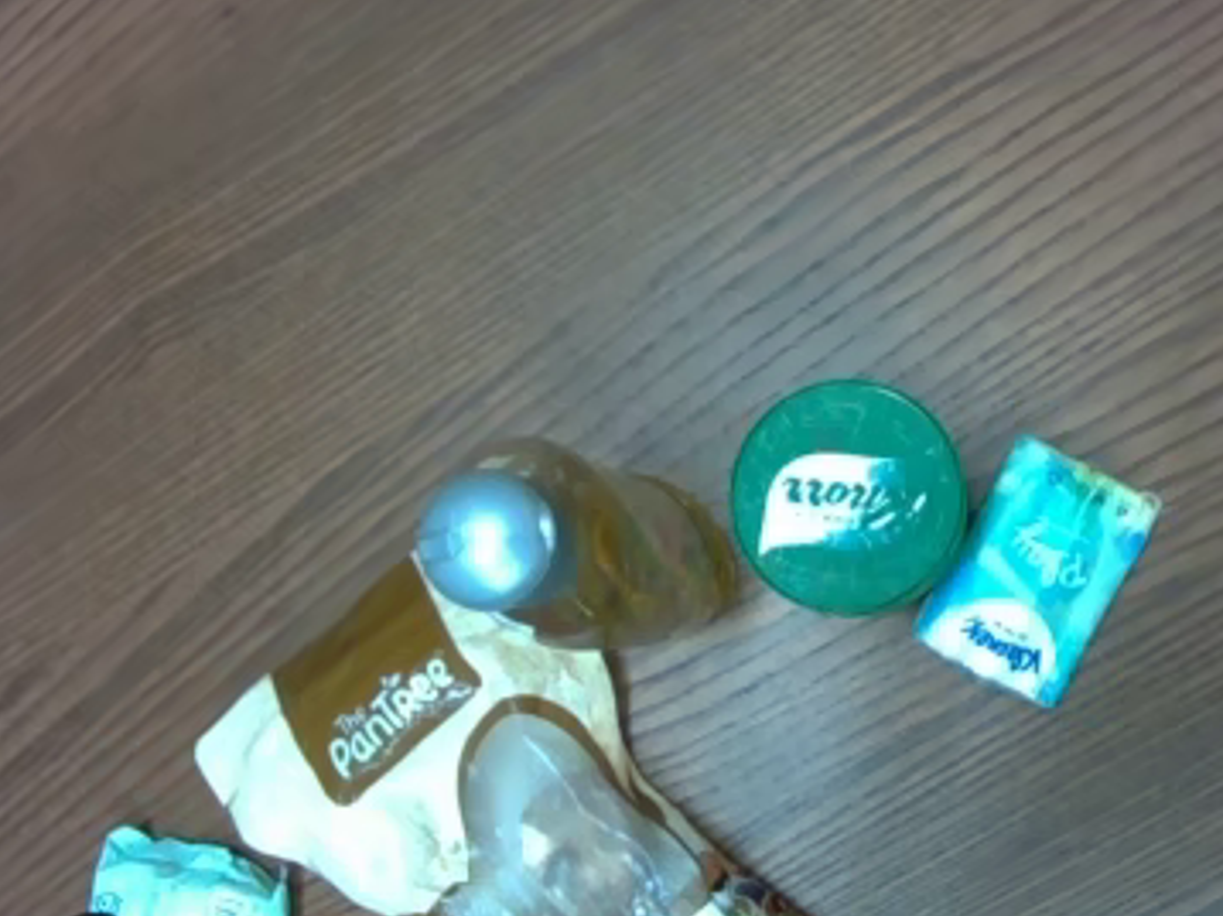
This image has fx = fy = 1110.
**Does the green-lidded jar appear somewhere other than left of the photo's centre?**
Yes.

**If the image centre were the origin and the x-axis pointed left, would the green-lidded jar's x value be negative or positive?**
Negative.

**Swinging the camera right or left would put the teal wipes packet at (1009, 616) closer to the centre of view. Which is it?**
Right.

